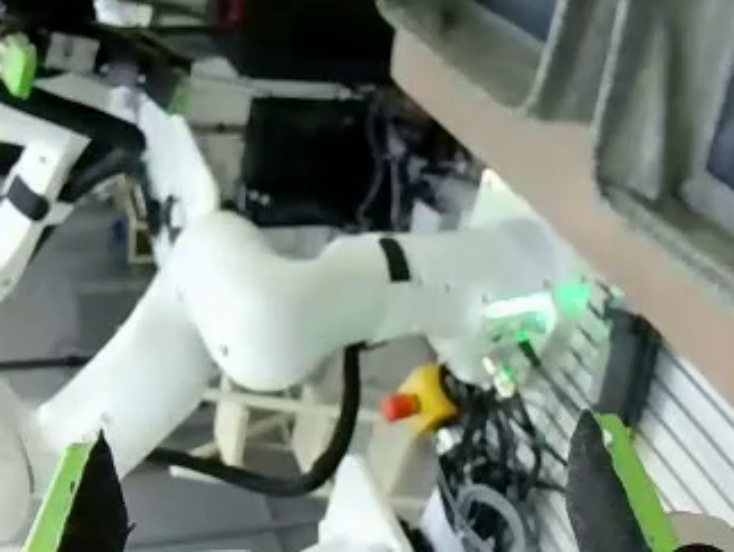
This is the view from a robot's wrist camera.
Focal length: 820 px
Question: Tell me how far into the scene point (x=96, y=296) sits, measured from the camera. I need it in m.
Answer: about 4.69 metres

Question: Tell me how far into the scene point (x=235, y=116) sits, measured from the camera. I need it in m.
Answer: about 2.78 metres

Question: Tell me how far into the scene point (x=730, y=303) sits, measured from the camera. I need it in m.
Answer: about 0.42 metres

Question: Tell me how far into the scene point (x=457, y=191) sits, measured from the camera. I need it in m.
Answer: about 2.59 metres

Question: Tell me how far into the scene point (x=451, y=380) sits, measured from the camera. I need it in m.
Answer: about 1.09 metres

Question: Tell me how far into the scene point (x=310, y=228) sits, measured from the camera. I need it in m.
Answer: about 3.02 metres

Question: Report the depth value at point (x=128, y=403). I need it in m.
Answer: about 0.80 metres

